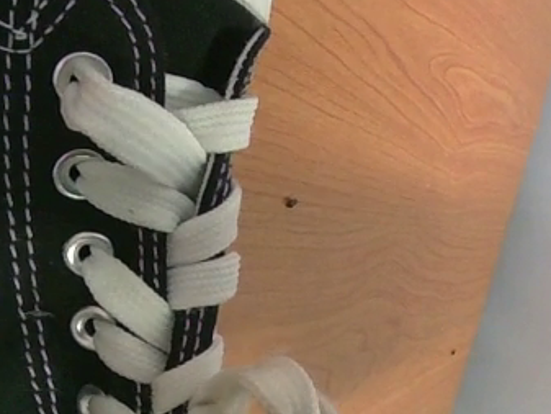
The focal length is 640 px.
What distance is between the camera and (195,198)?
0.125 meters

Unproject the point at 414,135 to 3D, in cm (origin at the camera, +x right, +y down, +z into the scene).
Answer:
(7.6, -3.9, 35.0)

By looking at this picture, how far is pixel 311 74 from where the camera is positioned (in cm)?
24.2

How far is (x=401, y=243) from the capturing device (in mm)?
376

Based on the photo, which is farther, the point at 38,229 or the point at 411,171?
the point at 411,171

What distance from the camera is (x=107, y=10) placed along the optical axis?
0.105 meters

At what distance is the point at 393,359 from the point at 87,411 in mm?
324

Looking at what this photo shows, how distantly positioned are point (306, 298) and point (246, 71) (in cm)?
17.5

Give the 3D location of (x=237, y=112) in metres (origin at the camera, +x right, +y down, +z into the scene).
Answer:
(-0.007, -0.018, 0.124)

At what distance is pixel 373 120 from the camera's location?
300 mm

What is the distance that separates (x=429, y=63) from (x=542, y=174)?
391 millimetres

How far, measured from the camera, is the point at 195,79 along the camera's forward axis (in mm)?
125

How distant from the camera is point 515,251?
2.242 feet

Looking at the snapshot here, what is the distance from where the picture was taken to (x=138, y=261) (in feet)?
0.397

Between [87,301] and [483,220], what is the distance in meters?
0.463

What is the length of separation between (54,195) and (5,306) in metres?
0.022

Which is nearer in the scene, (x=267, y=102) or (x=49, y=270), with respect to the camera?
(x=49, y=270)

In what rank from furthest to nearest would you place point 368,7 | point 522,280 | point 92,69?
point 522,280 → point 368,7 → point 92,69

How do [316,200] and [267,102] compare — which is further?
[316,200]

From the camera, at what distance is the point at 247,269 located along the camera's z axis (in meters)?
0.239

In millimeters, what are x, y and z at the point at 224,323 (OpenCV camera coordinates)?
(-19, 43, 235)

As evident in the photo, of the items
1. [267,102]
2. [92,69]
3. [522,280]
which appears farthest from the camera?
[522,280]

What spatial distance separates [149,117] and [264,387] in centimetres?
4.8
